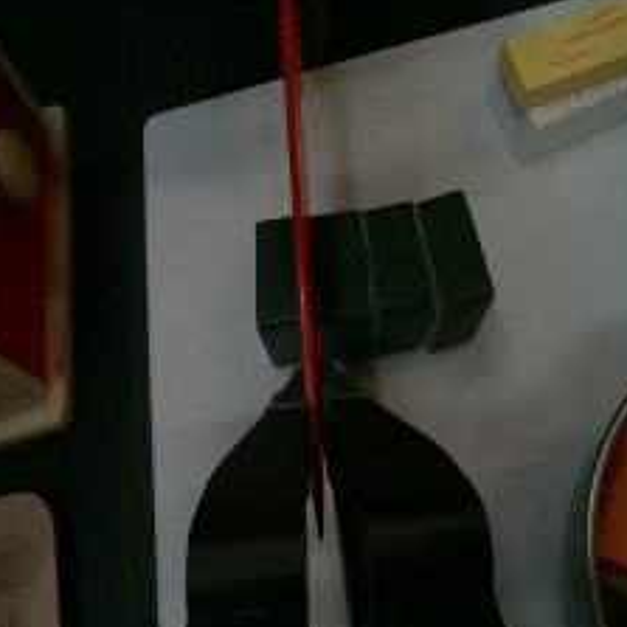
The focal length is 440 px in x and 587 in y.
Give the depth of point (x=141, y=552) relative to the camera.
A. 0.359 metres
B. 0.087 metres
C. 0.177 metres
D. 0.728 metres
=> C
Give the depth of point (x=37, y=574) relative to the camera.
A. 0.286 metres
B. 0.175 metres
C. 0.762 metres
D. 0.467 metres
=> B
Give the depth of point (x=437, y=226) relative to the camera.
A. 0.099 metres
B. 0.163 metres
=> B
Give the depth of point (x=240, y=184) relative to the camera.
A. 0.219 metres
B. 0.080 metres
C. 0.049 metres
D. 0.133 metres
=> A
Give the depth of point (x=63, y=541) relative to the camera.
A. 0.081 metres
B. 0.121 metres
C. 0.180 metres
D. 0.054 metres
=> C
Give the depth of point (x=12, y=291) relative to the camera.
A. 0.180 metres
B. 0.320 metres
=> A
